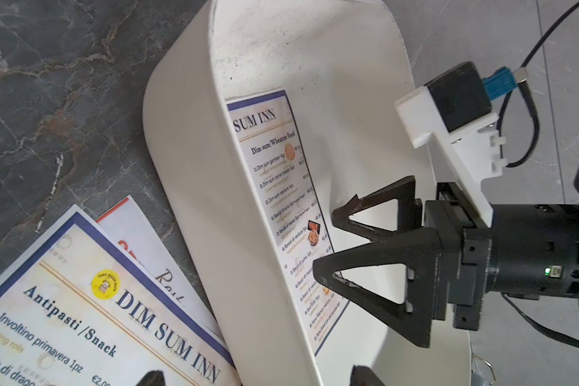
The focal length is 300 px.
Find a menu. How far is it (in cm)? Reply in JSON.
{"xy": [263, 119], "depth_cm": 23.9}
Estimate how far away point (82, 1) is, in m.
0.151
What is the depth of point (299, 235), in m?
0.257
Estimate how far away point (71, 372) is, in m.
0.131
